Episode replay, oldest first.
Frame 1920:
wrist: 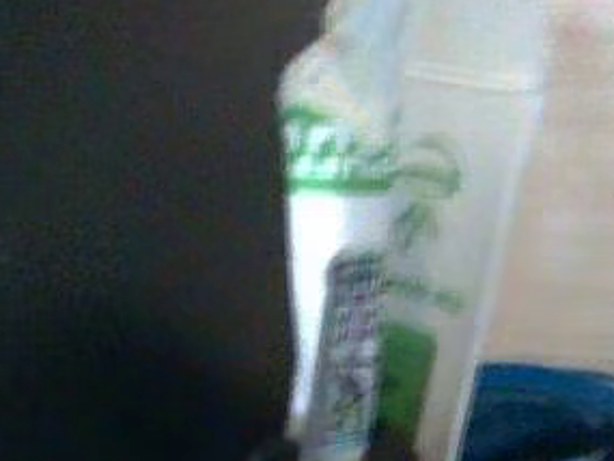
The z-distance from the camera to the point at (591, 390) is 48 centimeters.
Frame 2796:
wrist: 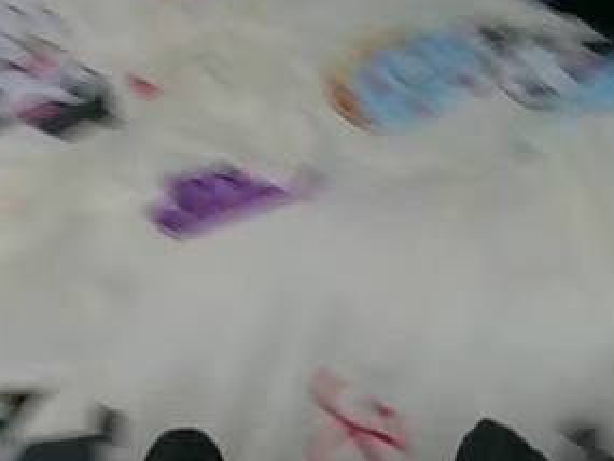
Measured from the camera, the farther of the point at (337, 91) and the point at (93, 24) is the point at (93, 24).
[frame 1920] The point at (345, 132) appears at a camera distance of 8 centimeters.
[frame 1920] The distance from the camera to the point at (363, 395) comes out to 9 centimeters.
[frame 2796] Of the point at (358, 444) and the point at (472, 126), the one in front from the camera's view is the point at (358, 444).
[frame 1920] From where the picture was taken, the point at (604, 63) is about 71 centimeters away.
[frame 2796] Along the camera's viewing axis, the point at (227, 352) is 37 centimeters out.
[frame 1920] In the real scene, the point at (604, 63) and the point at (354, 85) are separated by 67 centimeters, point to point.
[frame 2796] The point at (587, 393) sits 34 centimeters from the camera.
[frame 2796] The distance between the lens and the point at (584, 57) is 66 centimeters.
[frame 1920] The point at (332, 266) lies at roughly 9 centimeters from the camera.
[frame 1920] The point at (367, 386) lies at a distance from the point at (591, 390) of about 42 centimeters.
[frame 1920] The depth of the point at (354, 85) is 8 centimeters.
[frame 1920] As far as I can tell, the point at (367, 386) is 9 centimeters from the camera.
